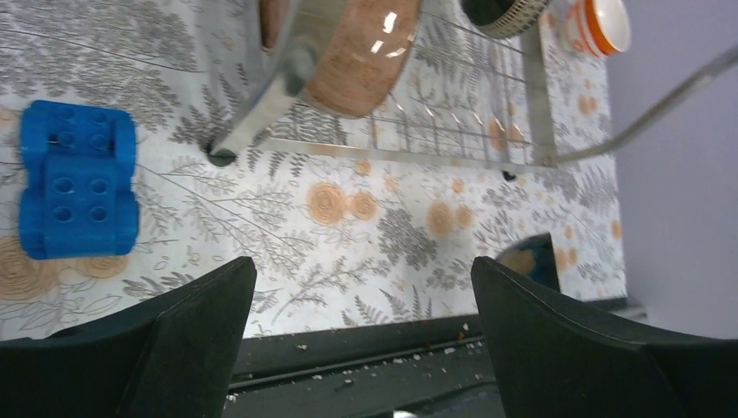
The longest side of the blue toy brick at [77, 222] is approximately 0.093 metres.
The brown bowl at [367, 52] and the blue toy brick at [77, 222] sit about 0.190 metres from each other.
